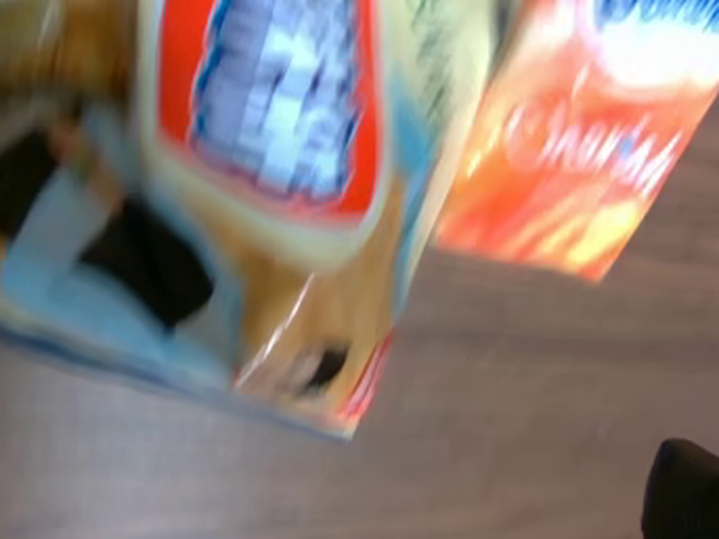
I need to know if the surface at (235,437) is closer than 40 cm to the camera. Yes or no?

Yes.

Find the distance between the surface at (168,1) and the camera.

9.1 cm.

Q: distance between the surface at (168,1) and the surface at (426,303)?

13.2 cm.

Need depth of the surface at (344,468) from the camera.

24.1 cm.

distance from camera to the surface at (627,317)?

22.9 cm.

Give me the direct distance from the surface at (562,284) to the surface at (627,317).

3.0 cm.

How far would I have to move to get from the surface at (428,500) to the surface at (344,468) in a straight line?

4.1 cm.

